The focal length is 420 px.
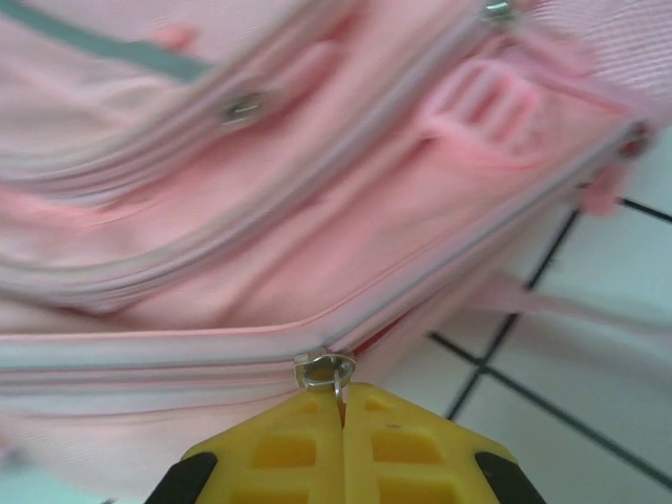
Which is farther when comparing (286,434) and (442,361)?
(442,361)

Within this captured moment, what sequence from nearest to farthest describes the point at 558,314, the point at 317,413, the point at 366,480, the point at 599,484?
the point at 366,480 → the point at 317,413 → the point at 599,484 → the point at 558,314

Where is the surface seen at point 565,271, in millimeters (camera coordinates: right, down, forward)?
(100, 7, 179)

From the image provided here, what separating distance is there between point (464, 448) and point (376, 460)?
0.046ft

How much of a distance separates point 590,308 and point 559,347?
0.072 feet

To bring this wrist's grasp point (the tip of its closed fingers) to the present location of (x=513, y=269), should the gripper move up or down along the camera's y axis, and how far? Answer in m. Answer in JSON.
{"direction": "up", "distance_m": 0.029}

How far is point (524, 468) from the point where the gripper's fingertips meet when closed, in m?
0.101

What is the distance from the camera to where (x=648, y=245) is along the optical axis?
0.177 metres

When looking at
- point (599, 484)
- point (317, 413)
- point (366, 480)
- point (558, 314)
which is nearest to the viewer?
point (366, 480)

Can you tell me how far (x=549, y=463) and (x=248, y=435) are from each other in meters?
0.133

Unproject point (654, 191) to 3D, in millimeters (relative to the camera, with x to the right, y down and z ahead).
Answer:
(145, -29, 187)

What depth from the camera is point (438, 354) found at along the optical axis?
0.580 feet

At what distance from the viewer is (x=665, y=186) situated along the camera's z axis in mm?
187

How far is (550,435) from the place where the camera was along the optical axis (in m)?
0.155

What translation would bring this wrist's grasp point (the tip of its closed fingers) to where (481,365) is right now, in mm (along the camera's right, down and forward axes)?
(58, 11, 78)

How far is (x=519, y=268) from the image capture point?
0.605 ft

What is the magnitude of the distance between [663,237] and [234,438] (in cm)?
19.6

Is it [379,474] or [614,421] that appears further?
[614,421]

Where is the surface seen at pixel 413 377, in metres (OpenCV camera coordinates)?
(0.033, 0.051, 0.175)

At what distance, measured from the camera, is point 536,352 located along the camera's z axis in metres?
0.169

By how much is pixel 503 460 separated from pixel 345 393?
3.3cm

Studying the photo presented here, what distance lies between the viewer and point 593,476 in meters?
0.147

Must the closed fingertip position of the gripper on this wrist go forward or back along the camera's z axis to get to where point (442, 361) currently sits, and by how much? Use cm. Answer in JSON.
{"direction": "forward", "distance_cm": 8.2}

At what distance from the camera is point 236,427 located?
7.1cm

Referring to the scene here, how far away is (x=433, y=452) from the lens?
6.9cm

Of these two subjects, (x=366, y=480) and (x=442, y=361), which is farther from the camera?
(x=442, y=361)
